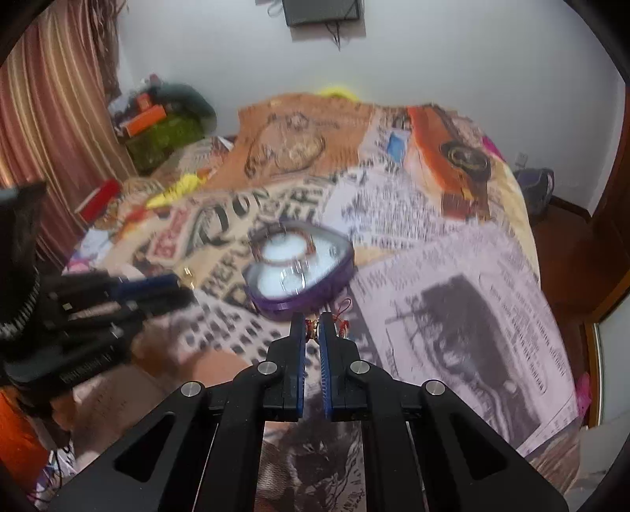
Question: is point 131,417 nearer to camera compared to point 292,243
Yes or no?
Answer: yes

Question: How far does the camera sit from point 506,210, in metres? A rough figure will do.
Answer: 0.39

Question: Which would the camera see as farther away: point 271,306 or point 311,57?
Answer: point 311,57

